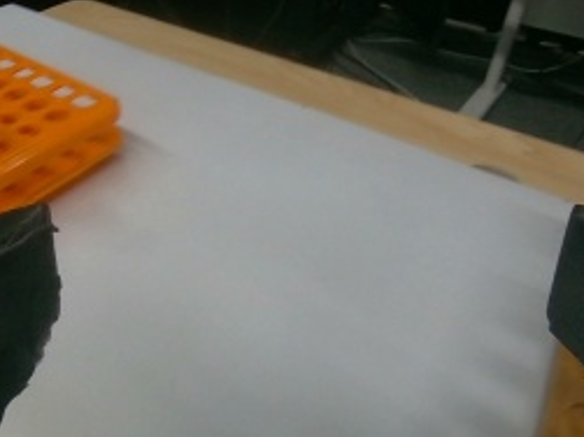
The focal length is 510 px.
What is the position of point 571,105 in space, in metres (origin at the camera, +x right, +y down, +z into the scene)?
(0.880, -0.360, 1.656)

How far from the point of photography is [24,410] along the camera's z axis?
0.22m

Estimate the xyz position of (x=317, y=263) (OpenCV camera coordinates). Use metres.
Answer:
(0.014, 0.026, 0.292)

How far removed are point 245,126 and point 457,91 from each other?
1.47 m

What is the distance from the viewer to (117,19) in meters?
0.58

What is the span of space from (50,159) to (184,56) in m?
0.26

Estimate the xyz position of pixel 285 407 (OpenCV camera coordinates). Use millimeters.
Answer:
(-4, 84, 229)

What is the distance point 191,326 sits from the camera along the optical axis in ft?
0.84

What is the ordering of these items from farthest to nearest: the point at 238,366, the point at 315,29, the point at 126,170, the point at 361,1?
1. the point at 361,1
2. the point at 315,29
3. the point at 126,170
4. the point at 238,366

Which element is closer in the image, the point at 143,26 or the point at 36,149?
the point at 36,149

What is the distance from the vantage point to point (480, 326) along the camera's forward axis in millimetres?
268

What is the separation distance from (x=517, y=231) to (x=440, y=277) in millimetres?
68

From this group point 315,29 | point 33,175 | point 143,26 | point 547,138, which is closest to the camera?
point 33,175

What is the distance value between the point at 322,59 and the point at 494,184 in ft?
5.00

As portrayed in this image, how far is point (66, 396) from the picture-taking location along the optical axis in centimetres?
22.5

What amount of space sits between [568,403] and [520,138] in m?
0.26

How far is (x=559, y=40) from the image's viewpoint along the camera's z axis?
73.79 inches

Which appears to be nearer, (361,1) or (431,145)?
(431,145)

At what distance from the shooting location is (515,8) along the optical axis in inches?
57.56

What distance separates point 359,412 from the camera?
23.1 cm

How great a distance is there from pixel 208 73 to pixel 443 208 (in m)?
0.27

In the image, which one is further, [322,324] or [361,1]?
[361,1]

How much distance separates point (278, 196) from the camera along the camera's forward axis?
1.089 ft
